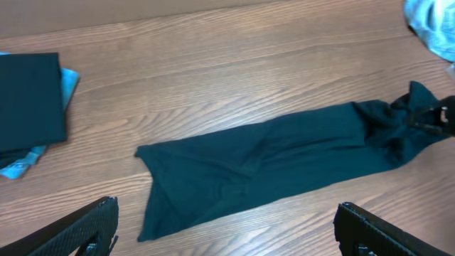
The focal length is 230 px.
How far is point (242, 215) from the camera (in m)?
0.461
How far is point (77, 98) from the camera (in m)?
0.499
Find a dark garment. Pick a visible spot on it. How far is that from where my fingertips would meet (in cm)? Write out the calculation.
Where the fingertips would meet: pixel (226, 210), depth ≈ 9.5 cm
Dark garment: pixel (226, 171), depth ≈ 47.5 cm
Ahead = object depth − fingertip depth = 47.5 − 9.5 = 38.0 cm
Right of the fingertips ≈ -0.3 cm
Down from the fingertips ≈ 5.3 cm
Straight-line distance = √(ahead² + right² + down²) = √(38.0² + (-0.3)² + 5.3²) = 38.4 cm
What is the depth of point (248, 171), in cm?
47.7
